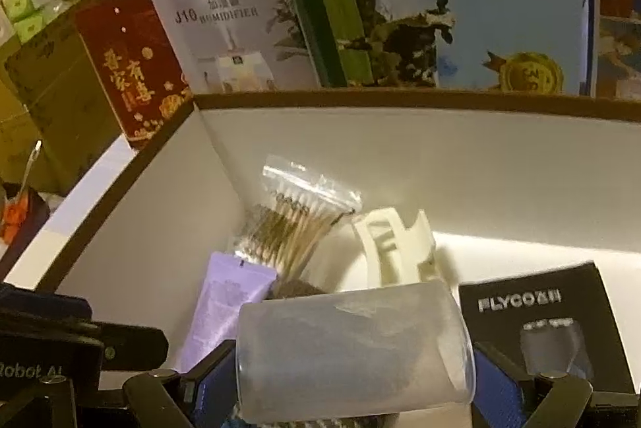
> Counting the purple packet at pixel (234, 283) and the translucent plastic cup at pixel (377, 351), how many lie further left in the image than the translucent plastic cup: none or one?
one
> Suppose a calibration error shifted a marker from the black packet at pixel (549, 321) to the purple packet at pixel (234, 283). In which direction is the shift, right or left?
left
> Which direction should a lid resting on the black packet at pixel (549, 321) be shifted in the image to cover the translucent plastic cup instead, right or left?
left
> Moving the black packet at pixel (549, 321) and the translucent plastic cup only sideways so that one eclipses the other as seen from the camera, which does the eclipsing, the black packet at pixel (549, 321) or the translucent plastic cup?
the translucent plastic cup
